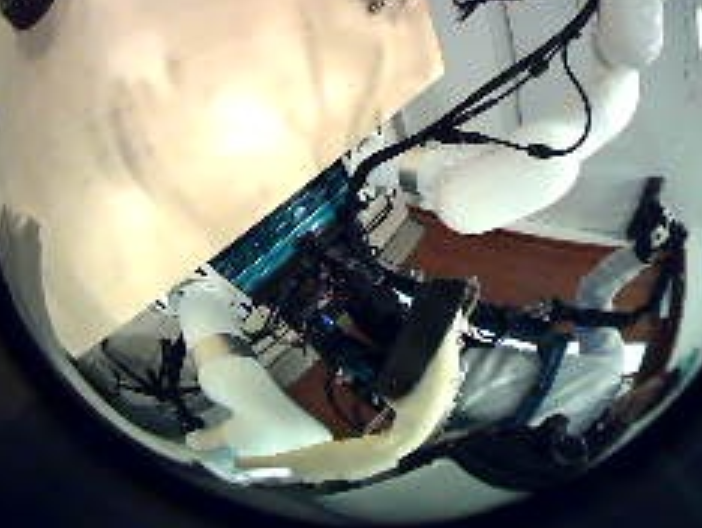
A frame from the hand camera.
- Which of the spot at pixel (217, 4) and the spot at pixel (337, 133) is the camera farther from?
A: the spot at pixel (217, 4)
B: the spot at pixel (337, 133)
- B
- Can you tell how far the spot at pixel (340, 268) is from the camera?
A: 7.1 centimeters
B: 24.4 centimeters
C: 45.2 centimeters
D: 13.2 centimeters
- C
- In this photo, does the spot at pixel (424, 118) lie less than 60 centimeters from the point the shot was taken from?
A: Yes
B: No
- B
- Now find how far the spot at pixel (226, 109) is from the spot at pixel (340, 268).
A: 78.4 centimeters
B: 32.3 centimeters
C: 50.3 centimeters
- B
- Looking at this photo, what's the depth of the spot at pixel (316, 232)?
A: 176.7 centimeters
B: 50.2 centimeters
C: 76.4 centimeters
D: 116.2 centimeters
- B
